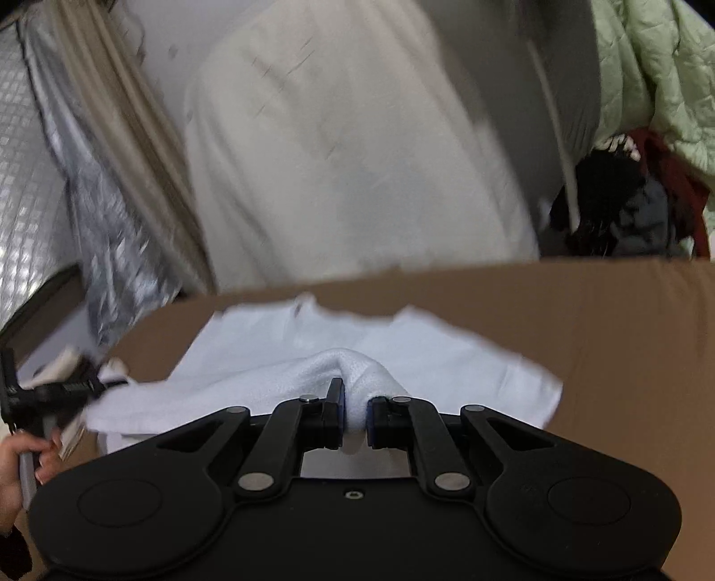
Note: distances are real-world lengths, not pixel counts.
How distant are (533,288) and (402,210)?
12.23 inches

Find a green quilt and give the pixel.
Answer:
(647,67)

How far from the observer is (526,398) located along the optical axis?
0.226 meters

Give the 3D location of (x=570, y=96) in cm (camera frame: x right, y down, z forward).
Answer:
(39.0, -38.8, 41.8)

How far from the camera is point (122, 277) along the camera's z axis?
1024 mm

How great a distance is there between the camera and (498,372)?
0.257 metres

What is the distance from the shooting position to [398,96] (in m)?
0.469

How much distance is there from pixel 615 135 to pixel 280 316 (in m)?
0.750

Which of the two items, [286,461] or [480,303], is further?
[480,303]

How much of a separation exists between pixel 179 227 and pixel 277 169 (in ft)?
2.323

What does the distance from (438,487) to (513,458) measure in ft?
0.064

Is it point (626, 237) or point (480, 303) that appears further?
point (626, 237)

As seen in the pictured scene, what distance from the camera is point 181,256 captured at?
111.8 cm

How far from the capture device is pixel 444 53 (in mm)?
440

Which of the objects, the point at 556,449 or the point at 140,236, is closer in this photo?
the point at 556,449

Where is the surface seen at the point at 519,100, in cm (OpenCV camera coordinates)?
(33.5, -42.7, 52.1)

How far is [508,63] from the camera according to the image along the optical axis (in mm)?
480

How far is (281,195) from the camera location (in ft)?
2.028
